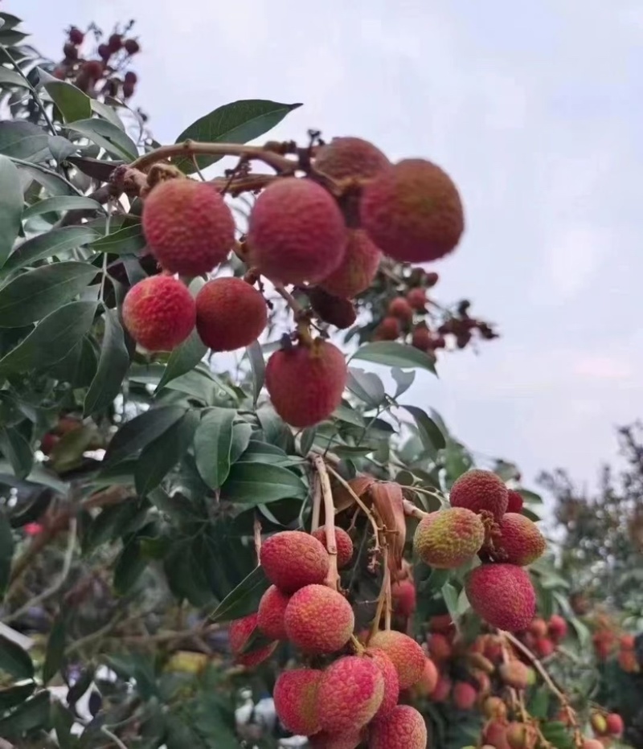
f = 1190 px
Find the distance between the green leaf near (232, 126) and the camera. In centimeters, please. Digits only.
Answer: 51
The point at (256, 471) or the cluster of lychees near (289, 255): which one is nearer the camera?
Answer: cluster of lychees near (289, 255)
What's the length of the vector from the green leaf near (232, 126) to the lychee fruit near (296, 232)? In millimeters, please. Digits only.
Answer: 178
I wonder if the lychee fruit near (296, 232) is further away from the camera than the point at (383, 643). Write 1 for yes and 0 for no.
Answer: 0
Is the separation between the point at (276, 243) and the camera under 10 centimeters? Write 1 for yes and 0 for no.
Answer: 0
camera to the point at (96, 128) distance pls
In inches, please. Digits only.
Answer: 21
